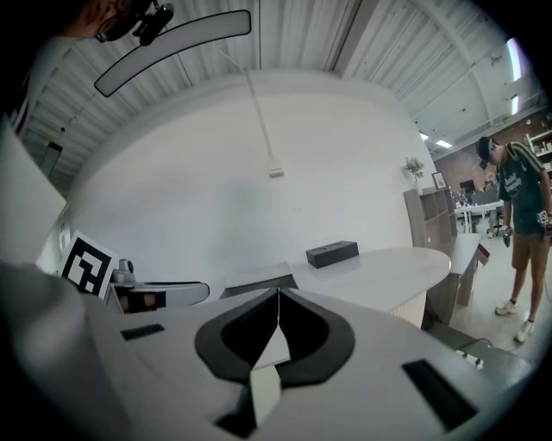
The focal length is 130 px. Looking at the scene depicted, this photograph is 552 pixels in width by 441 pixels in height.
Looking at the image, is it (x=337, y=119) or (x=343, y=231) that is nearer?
(x=343, y=231)

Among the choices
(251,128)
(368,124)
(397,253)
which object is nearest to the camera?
(397,253)

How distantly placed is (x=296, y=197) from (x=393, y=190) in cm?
82.4

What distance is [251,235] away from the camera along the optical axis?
72.2 cm

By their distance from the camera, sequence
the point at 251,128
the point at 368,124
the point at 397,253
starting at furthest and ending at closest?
the point at 368,124 > the point at 251,128 > the point at 397,253

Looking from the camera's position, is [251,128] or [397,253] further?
[251,128]

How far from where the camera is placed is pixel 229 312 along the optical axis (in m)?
0.063

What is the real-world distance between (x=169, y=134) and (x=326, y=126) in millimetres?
1234

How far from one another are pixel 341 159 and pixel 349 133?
28.6cm

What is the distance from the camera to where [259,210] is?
73.5 cm

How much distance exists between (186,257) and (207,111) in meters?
1.097

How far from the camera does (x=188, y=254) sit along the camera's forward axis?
2.274 ft

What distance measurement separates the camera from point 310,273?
0.553 m

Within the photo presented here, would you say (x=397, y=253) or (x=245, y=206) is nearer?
(x=397, y=253)

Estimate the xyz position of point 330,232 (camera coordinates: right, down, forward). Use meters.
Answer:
(0.324, 0.059, 0.753)

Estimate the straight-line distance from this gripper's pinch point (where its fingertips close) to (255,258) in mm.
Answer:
635

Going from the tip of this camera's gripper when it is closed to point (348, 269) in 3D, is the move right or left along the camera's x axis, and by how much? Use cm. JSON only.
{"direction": "right", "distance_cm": 29.9}

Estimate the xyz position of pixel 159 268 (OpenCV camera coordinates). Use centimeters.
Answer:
(-79.6, 31.1, 67.5)

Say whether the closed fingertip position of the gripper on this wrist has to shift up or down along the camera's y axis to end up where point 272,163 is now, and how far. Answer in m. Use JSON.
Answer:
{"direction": "up", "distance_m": 0.396}

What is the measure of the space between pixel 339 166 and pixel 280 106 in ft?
2.137

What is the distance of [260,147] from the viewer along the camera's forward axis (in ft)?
2.517

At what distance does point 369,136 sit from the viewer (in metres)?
0.845

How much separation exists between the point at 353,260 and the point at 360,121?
1177 mm

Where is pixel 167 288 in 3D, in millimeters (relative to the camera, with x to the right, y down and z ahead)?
(-125, 77, 114)

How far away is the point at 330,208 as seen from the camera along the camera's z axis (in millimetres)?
765

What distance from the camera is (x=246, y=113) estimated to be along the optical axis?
0.786 m

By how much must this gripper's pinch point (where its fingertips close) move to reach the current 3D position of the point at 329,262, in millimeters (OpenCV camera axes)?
(262, 140, 484)
